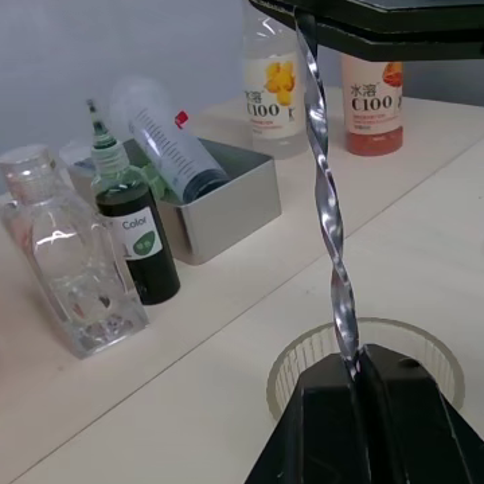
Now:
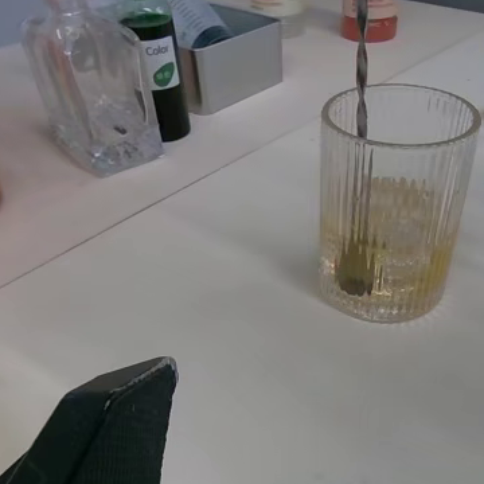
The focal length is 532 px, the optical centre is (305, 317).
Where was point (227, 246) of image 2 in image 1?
[204, 454]
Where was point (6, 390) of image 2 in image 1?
out of view
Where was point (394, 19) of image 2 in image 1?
[399, 130]
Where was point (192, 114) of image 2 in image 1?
[183, 268]
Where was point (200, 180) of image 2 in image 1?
[185, 356]
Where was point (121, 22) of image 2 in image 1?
[97, 199]
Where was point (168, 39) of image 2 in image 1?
[146, 210]
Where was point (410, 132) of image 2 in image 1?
hidden
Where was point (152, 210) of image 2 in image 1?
[130, 400]
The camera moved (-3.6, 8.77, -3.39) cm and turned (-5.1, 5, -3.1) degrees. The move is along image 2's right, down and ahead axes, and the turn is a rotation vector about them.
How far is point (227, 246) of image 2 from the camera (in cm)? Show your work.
Same point in image 1: (204, 454)
Lens distortion: small
Without the rotation = (204, 454) rotated by (5.1, -5, 3.1) degrees = (151, 400)
Shift in y = 400 − 246 = 154 px
Pixels from centre = 400 − 317 = 83 px
Depth = (focal length × move down − pixels from centre × move ahead) / shift = (532 × 8.77 − 83 × (-3.39)) / 154 = (4665.64 − (-281.37)) / 154 = 4947.01 / 154 = 32.1 cm
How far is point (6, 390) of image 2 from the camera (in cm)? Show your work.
Same point in image 1: out of view, so can't triangulate
Depth by eye ≈ 24.4 cm
